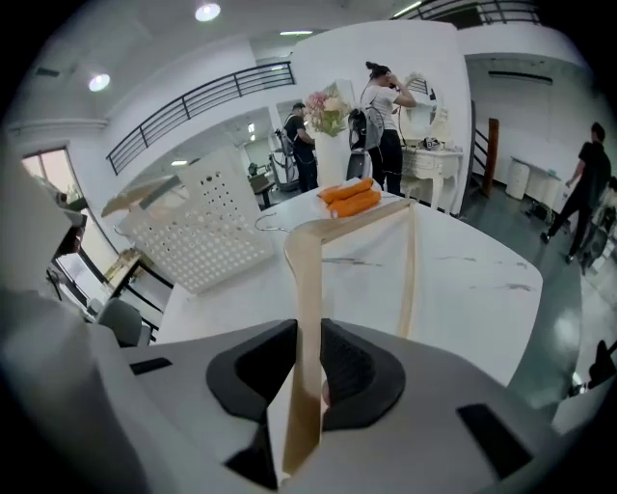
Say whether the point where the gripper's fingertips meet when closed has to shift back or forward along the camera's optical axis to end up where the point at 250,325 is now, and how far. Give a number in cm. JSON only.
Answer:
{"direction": "forward", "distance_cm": 8.5}

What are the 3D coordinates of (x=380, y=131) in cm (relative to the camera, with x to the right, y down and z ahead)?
(55.2, -91.5, 90.1)

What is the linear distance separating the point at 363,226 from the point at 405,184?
1.541 meters

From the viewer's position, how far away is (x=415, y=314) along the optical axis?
0.143 meters

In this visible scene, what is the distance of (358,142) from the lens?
113.8cm

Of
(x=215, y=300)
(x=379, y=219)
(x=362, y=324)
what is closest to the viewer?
(x=362, y=324)

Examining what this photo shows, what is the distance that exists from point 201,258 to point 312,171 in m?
2.299

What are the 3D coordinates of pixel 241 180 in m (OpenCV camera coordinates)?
(-0.109, -0.107, 0.208)

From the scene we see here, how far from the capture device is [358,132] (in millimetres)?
1075

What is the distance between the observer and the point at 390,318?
0.149 m

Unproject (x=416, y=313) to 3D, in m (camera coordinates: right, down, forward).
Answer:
(0.128, 0.078, 0.143)

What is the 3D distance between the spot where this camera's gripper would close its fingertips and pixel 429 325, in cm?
14.9

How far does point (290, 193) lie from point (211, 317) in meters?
3.545

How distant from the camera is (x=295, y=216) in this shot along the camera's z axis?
1.393 ft

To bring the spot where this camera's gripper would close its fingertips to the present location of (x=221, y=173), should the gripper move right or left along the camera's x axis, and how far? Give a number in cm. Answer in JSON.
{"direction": "left", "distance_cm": 12.4}

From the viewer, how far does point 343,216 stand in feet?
1.080

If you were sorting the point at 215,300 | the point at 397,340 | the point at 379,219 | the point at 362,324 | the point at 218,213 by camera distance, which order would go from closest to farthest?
the point at 397,340 → the point at 362,324 → the point at 218,213 → the point at 215,300 → the point at 379,219

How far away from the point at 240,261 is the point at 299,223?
179 mm

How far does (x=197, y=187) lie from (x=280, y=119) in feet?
14.915

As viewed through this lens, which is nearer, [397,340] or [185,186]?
[397,340]

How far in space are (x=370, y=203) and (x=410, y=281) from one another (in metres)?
0.228

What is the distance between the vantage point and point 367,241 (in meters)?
0.256

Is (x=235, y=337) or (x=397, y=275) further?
(x=397, y=275)

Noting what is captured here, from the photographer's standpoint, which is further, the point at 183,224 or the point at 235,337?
the point at 183,224

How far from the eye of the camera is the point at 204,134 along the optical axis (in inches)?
114.21

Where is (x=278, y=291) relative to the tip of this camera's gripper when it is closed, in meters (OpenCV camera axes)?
(-0.045, 0.018, 0.121)

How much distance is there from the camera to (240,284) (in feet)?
0.873
